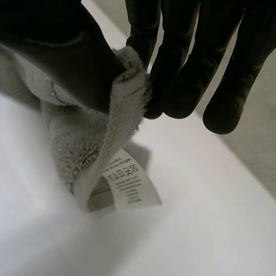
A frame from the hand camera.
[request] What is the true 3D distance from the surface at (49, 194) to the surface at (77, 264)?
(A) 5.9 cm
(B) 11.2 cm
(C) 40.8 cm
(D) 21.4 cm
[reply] (B)
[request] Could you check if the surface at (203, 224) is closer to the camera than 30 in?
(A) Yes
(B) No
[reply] (A)
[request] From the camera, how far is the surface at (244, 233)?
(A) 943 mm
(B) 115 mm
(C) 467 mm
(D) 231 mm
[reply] (C)
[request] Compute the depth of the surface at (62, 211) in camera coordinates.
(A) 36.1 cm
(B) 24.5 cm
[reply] (A)
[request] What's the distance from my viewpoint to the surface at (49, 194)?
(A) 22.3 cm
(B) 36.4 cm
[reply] (B)
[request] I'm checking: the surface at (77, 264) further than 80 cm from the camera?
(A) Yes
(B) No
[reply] (B)
